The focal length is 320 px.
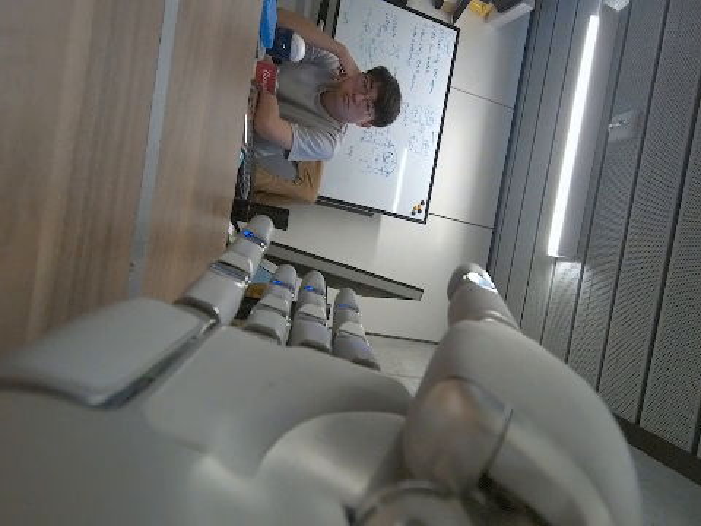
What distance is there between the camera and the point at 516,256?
207.5 cm

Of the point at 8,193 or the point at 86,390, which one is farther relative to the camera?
the point at 8,193

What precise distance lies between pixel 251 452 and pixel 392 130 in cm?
210.6

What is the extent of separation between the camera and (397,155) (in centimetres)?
201.0

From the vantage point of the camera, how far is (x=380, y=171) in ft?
6.571

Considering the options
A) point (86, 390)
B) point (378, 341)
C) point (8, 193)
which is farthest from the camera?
point (378, 341)

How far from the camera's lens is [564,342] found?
1612mm

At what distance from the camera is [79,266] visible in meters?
0.179

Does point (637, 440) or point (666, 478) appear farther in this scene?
point (637, 440)

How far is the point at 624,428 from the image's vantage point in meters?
1.258

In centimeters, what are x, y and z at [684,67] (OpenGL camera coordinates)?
(137.2, 74.1, -122.5)

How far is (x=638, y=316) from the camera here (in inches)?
49.70

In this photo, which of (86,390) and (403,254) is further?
(403,254)

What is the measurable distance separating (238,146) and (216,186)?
9.4 centimetres

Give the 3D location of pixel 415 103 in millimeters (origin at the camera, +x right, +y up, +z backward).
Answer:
(412, 915, -1997)

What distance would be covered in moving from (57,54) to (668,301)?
1.723m

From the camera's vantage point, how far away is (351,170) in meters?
1.977

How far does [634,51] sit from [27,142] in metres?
2.175

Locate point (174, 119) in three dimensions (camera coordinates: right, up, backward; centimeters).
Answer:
(-13.2, 10.1, -26.2)

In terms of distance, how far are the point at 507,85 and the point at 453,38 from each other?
1.952 ft

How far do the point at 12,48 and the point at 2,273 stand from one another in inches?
2.96

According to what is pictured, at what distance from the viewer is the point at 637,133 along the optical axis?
54.38 inches

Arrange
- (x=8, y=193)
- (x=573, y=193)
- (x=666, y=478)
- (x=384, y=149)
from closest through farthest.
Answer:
(x=8, y=193), (x=666, y=478), (x=573, y=193), (x=384, y=149)
